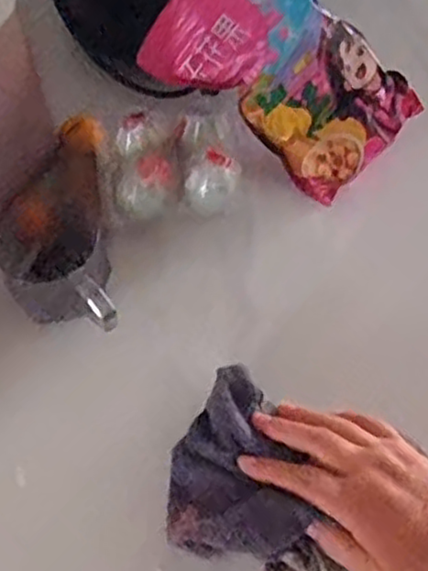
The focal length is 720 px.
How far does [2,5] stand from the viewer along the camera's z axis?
472mm

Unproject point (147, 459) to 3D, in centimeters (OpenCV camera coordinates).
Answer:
(-4.7, 12.3, 52.6)

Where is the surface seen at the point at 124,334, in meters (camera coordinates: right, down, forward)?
(-0.068, 0.036, 0.556)

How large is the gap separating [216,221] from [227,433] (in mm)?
184

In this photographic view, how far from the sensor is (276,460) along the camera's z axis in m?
0.493

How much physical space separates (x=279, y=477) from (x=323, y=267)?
19.1 centimetres

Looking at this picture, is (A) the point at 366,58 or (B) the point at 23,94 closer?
(B) the point at 23,94

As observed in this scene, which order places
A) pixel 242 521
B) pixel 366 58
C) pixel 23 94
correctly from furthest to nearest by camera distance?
pixel 366 58
pixel 23 94
pixel 242 521

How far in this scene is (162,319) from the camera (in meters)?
0.576

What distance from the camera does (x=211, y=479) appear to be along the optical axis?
0.492 m

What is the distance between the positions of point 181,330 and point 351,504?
0.621 feet

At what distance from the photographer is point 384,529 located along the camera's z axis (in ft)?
1.508

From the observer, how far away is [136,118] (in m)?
0.588

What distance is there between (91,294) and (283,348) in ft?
0.553

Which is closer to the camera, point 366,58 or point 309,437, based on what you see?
point 309,437

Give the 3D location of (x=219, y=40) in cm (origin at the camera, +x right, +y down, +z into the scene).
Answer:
(0.4, -19.6, 56.0)

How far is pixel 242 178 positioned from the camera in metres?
0.601

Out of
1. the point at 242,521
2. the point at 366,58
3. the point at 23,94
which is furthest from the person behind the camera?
the point at 366,58

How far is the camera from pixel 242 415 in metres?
0.514

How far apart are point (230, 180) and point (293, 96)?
9.2 centimetres

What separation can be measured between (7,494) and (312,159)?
13.83 inches

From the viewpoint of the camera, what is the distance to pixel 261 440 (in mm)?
503

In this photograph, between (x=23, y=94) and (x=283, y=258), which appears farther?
(x=283, y=258)
